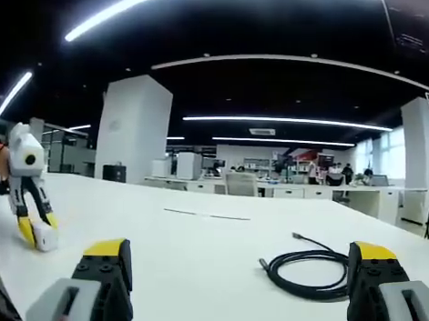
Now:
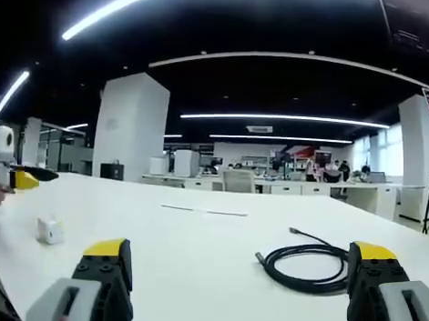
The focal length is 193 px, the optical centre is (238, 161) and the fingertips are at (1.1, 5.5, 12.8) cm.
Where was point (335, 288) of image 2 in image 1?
[338, 295]
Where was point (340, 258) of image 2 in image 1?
[343, 263]
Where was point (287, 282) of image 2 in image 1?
[290, 288]
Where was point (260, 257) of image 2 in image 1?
[264, 263]
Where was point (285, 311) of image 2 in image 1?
[288, 316]
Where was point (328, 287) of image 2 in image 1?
[331, 294]
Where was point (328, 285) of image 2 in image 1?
[331, 291]
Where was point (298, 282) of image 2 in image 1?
[301, 288]
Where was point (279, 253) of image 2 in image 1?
[282, 259]
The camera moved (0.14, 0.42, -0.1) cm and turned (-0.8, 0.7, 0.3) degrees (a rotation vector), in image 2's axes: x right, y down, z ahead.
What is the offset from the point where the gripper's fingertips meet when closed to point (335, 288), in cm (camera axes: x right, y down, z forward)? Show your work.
Match in image 1: (338, 295)
Lens distortion: too large to triangulate
Depth by eye: about 16.0 cm
Right of the camera: about 10.9 cm
Down from the camera: about 14.3 cm
From the fingertips = (right, down, depth) - fingertips = (10.9, 14.3, 16.0) - (1.1, 5.5, 12.8) = (9.8, 8.8, 3.2) cm
Between the fingers? no
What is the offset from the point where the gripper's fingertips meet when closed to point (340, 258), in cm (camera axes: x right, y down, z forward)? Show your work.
Match in image 1: (343, 263)
Lens distortion: too large to triangulate
Depth by eye: about 24.6 cm
Right of the camera: about 16.2 cm
Down from the camera: about 15.4 cm
From the fingertips = (right, down, depth) - fingertips = (16.2, 15.4, 24.6) - (1.1, 5.5, 12.8) = (15.1, 9.9, 11.8) cm
Between the fingers? no
